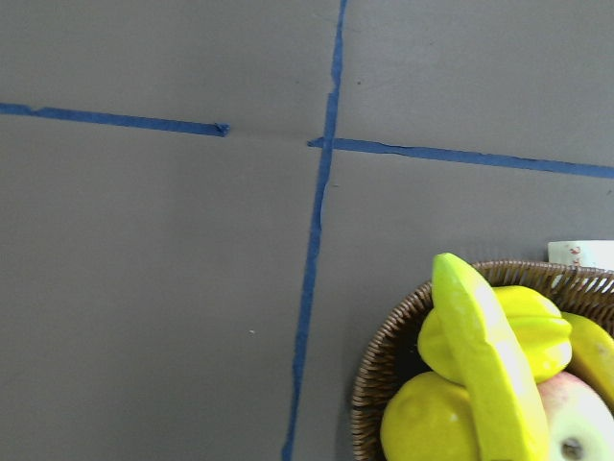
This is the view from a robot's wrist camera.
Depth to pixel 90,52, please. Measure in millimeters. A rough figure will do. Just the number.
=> 404
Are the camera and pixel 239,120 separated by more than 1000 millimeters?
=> no
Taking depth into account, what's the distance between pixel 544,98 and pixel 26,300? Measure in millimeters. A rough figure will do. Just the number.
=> 481
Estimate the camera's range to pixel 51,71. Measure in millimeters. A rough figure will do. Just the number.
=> 402
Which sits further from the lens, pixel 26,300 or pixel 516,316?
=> pixel 26,300
